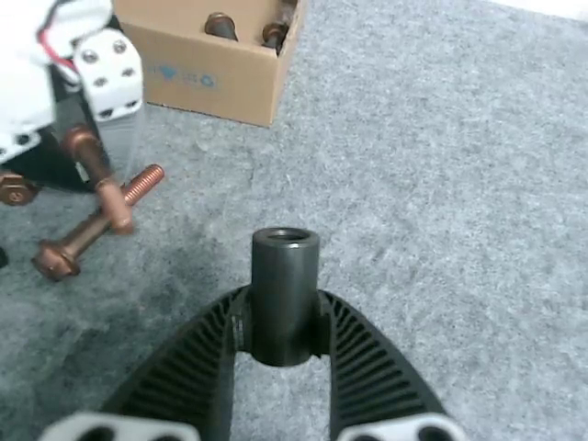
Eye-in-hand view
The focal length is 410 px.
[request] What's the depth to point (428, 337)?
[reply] 18.9 cm
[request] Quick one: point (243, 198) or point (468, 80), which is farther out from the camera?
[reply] Point (468, 80)
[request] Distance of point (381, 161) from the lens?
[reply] 25.0 cm
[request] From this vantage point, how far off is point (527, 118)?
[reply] 29.2 cm
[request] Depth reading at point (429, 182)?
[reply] 24.5 cm
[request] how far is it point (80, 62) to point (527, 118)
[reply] 27.8 cm
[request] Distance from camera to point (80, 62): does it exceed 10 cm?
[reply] Yes
